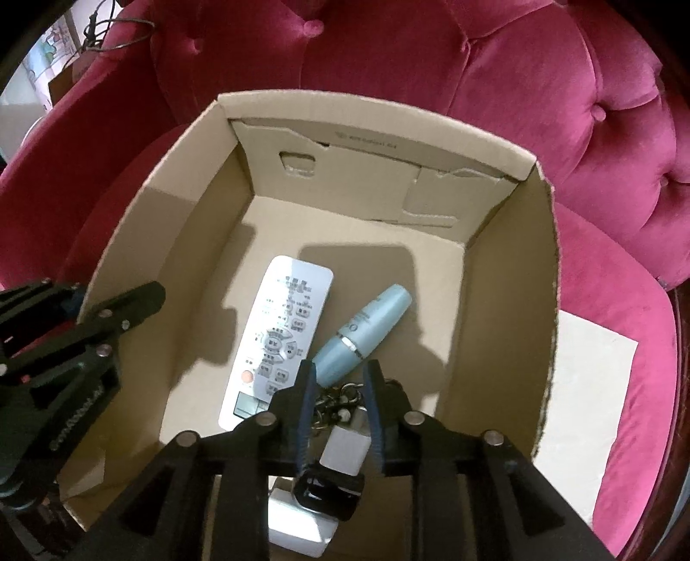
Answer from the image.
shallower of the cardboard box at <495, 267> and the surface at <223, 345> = The cardboard box at <495, 267>
